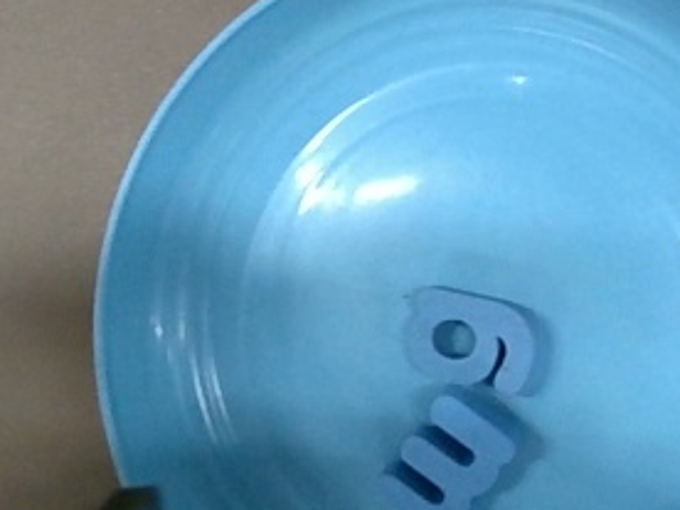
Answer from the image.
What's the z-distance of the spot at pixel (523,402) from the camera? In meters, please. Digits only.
0.25

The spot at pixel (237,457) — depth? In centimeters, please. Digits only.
28

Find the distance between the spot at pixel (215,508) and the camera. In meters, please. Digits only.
0.27

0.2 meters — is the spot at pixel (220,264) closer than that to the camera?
no

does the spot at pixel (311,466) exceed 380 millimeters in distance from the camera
no

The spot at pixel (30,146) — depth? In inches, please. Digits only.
12

